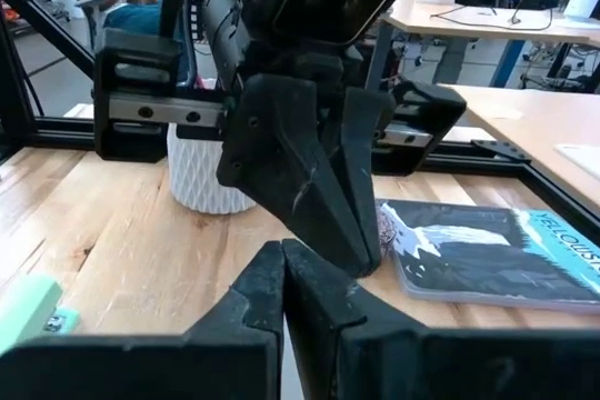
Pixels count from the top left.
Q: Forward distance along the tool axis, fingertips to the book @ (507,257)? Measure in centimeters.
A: Around 21.2 cm.
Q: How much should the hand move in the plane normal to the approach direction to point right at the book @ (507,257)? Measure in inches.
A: Right: 9.6 in / down: 4.8 in.
